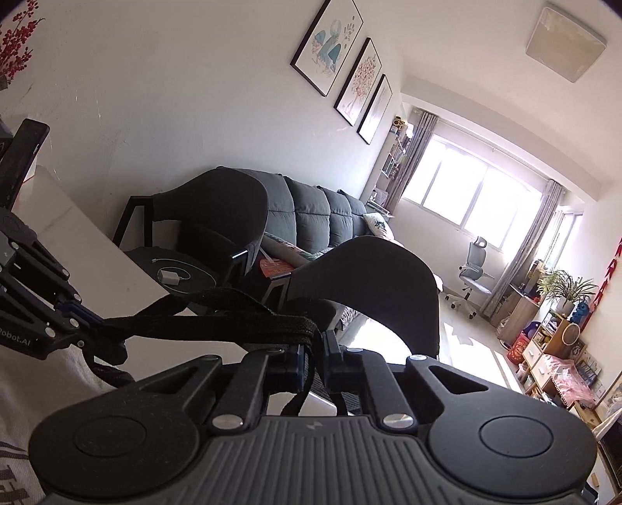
### Would you say the spot at (552, 170) sits under 4 ft away from the camera?
no

### Camera-to-spot at (238, 86) range?
3.6 ft

### which one is more distant the spot at (426, 361) or the spot at (375, 157)
the spot at (375, 157)

### Give me the range from the camera to the spot at (406, 35).
6.9 ft

### Report the point-to-point distance between the spot at (472, 291) and the spot at (238, 86).
14.3 ft

### Distance of the spot at (229, 206) from the lens?
3.5 ft

